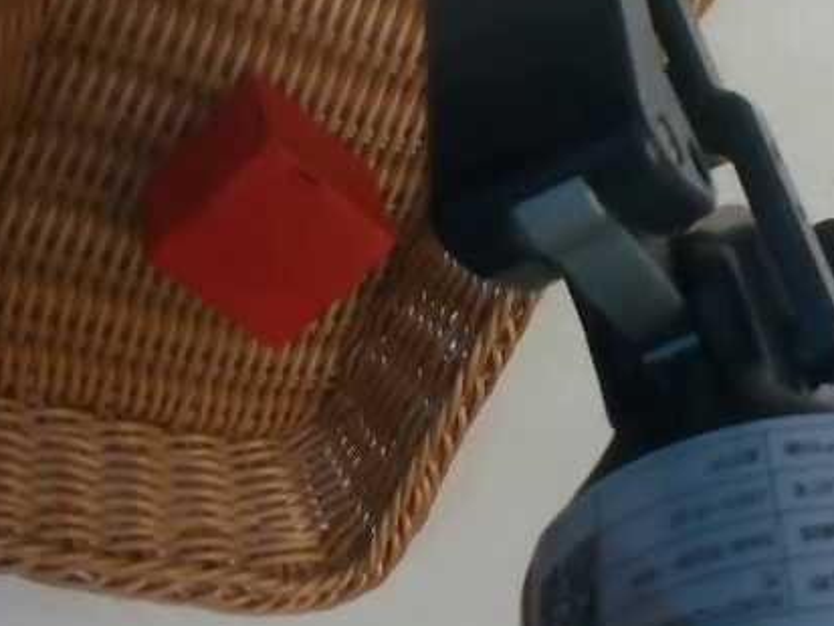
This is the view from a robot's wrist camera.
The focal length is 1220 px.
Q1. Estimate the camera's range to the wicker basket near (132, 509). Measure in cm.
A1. Approximately 40.7 centimeters.

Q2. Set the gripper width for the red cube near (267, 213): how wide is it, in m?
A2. Approximately 0.068 meters.

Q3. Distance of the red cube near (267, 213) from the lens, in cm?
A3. Approximately 34.3 centimeters.

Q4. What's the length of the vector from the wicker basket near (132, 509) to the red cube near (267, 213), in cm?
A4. Approximately 13.0 centimeters.

